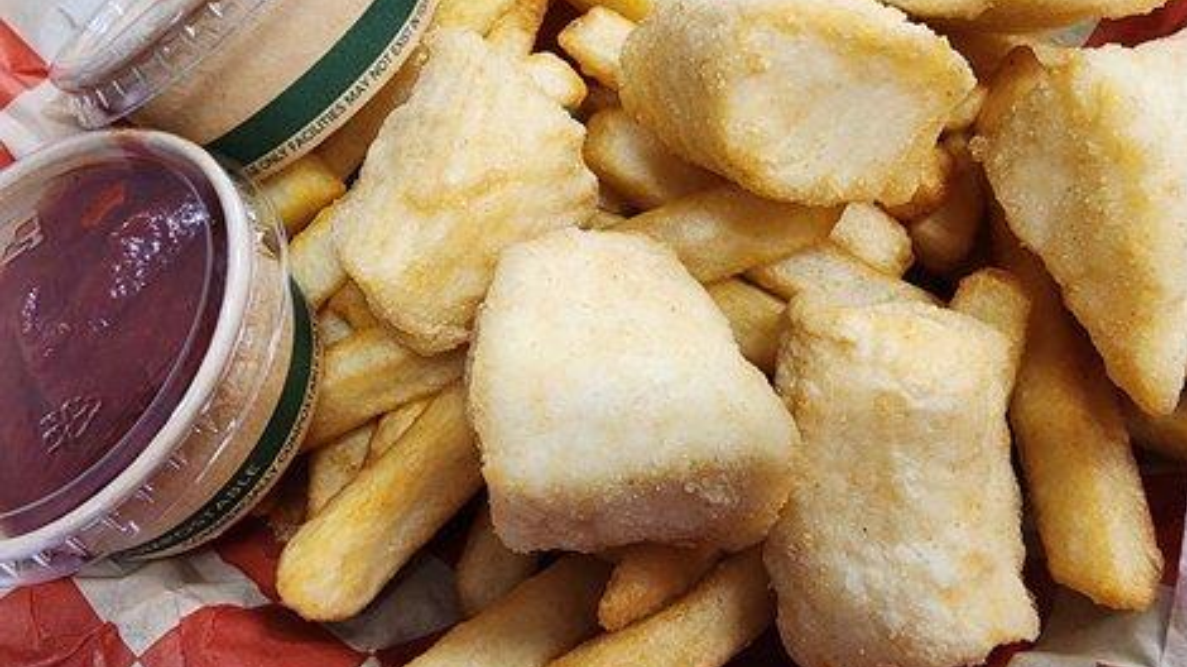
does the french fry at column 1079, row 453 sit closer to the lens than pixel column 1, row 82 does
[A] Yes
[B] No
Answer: A
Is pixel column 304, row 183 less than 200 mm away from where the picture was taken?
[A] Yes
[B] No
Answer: B
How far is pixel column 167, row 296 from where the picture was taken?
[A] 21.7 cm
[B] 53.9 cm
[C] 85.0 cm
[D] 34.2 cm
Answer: D
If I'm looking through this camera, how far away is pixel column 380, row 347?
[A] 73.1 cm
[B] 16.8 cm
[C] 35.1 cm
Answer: C
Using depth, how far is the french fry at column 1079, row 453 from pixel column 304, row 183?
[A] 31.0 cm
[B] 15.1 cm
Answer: B
